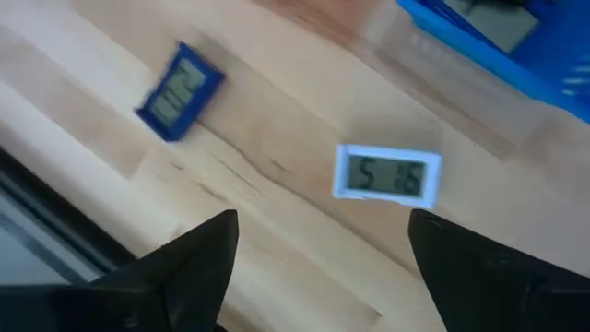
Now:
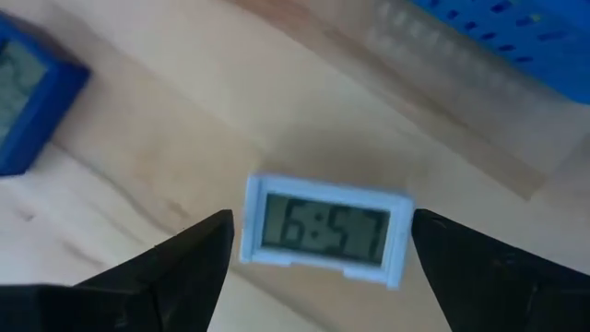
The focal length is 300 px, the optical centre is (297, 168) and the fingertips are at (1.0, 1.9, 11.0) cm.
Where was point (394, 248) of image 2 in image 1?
[429, 185]
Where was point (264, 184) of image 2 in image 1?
[346, 149]
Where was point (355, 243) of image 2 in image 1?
[404, 184]
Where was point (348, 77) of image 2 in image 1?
[390, 83]
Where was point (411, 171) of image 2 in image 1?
[431, 139]
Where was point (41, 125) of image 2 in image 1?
[194, 110]
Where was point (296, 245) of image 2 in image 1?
[367, 186]
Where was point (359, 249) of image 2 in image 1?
[407, 187]
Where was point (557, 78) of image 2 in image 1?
[521, 86]
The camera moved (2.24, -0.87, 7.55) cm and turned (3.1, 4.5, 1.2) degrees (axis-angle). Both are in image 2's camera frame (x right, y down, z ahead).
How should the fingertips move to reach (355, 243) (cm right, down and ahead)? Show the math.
Same point in image 1: (404, 184)
Lens distortion: small
Corrected for the turn = (404, 184) rotated by (-3.1, -4.5, -1.2) degrees = (379, 198)
Parallax in y = 198 - 243 = -45 px
Pixels from centre = 198 - 168 = 30 px
Depth = (focal length * move down - pixels from centre * move ahead) / parallax = (300 * (-0.87) - 30 * 7.55) / (-45) = (-261 - 226.5) / (-45) = -487.5 / (-45) = 10.8 cm
Right of the camera = (x - centre x) * depth / focal length = (355 - 297) * 10.8 / 300 = 2.1 cm
Down from the camera = (y - centre y) * depth / focal length = (243 - 168) * 10.8 / 300 = 2.7 cm
From the fingertips = (right, down, depth) - fingertips = (2.1, 2.7, 10.8) - (1.0, 1.9, 11.0) = (1.1, 0.8, -0.2) cm
Would the fingertips close on that exact spot? yes
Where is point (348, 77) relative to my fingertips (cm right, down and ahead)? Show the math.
Same point in image 1: (390, 83)
Lens distortion: small
Corrected for the turn = (390, 83) rotated by (-3.1, -4.5, -1.2) degrees = (362, 100)
Parallax in y = 100 - 77 = 23 px
Pixels from centre = 100 - 168 = -68 px
Depth = (focal length * move down - pixels from centre * move ahead) / parallax = (300 * (-0.87) - (-68) * 7.55) / 23 = (-261 - (-513.4)) / 23 = 252.4 / 23 = 11.0 cm
Right of the camera = (x - centre x) * depth / focal length = (348 - 297) * 11.0 / 300 = 1.9 cm
Down from the camera = (y - centre y) * depth / focal length = (77 - 168) * 11.0 / 300 = -3.3 cm
From the fingertips = (right, down, depth) - fingertips = (1.9, -3.3, 11.0) - (1.0, 1.9, 11.0) = (0.9, -5.2, 0.0) cm
Would the fingertips close on that exact spot? no
